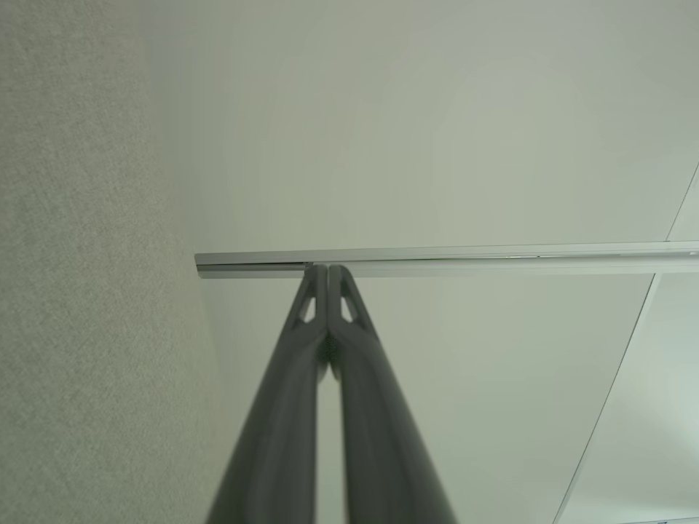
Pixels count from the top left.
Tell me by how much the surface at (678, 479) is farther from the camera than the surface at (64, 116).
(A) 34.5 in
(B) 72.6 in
A
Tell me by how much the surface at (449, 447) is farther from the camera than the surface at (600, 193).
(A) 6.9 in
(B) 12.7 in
B
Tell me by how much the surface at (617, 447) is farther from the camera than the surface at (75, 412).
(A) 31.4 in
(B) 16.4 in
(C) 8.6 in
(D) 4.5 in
A
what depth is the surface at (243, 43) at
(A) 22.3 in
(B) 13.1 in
A
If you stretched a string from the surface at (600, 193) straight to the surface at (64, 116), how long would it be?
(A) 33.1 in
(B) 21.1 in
A
